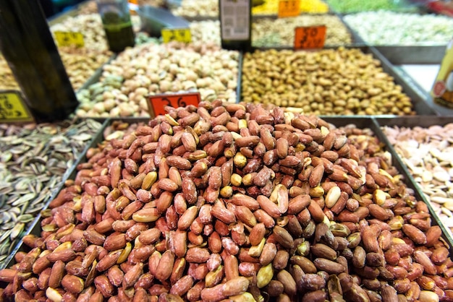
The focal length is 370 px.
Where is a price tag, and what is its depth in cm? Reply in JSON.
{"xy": [171, 101], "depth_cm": 46.7}
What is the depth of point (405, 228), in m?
0.37
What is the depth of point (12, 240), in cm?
39.4
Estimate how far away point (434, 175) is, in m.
0.43
